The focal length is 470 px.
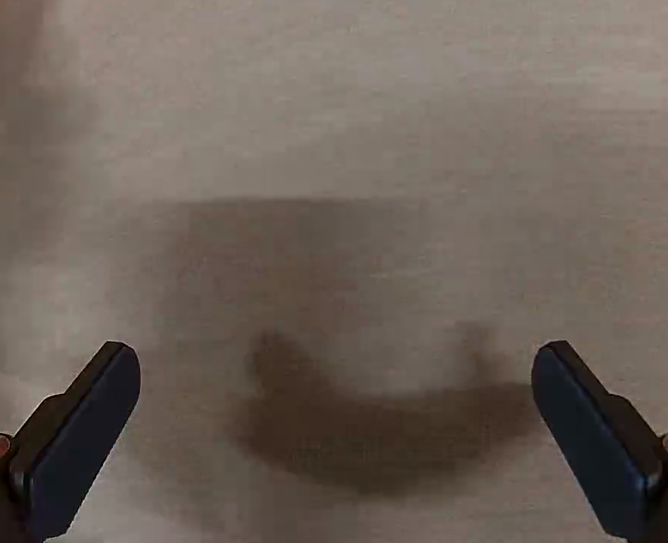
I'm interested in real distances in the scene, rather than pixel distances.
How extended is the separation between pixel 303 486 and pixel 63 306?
0.397ft

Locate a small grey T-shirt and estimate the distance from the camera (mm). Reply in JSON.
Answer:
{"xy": [385, 92], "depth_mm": 160}

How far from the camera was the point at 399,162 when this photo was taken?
0.16 metres

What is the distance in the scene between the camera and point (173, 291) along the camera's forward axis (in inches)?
6.55

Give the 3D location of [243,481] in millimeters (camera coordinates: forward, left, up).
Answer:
(162, 34, -80)

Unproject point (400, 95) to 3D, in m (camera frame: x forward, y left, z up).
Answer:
(0.159, -0.024, 0.063)

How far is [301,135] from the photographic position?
0.531ft

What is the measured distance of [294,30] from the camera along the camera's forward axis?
0.17 m

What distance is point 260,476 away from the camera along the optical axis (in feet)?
0.53

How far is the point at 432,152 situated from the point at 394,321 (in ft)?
0.20

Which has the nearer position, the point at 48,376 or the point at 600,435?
the point at 600,435

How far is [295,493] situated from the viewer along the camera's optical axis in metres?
0.16

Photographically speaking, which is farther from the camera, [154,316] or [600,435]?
[154,316]

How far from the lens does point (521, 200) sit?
0.15 meters

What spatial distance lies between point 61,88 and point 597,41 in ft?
0.79

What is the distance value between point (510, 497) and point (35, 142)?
0.25m

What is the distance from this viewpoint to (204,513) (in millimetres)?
164
